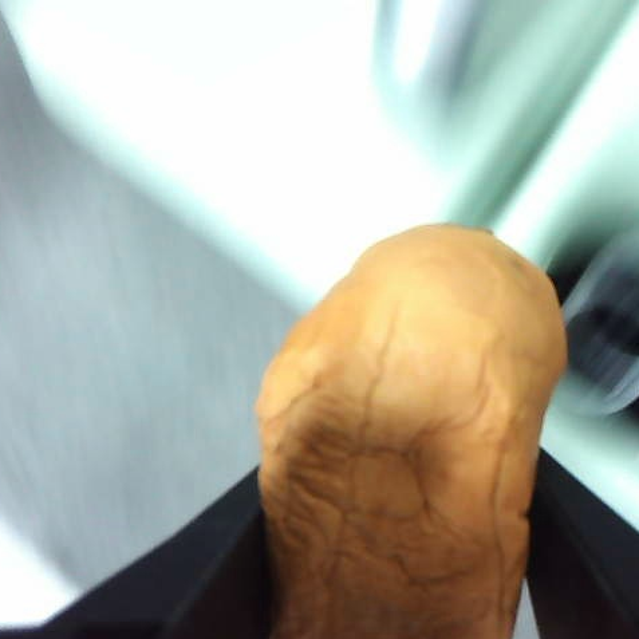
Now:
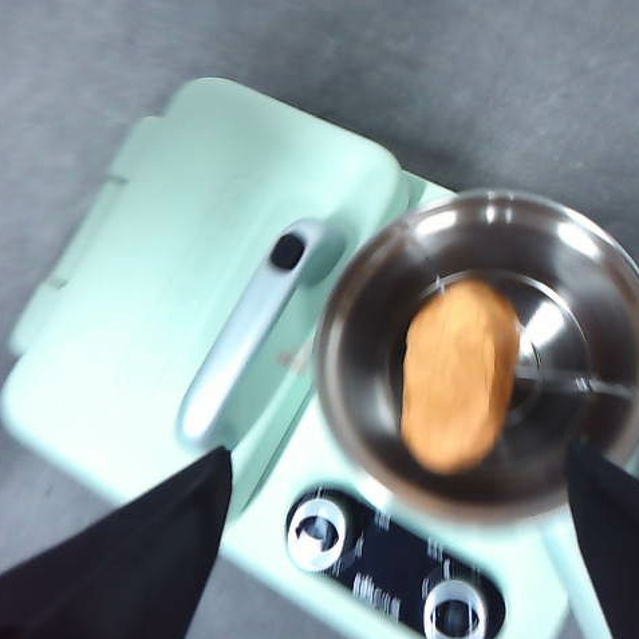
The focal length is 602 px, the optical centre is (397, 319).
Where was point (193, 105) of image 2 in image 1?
out of view
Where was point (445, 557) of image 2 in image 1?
out of view
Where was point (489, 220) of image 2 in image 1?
out of view
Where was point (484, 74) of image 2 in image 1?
out of view
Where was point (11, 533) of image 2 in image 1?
[60, 302]
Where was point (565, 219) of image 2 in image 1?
out of view
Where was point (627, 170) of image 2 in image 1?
out of view
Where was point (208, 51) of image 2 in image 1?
out of view
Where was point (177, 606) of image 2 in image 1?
on the gripper
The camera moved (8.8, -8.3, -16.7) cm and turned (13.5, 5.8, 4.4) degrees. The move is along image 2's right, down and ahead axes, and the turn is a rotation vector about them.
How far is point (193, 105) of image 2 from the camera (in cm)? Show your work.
In image 1: out of view, so can't triangulate
Estimated depth ≈ 38.0 cm
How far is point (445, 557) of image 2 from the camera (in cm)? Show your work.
In image 1: out of view, so can't triangulate
Estimated depth ≈ 33.4 cm
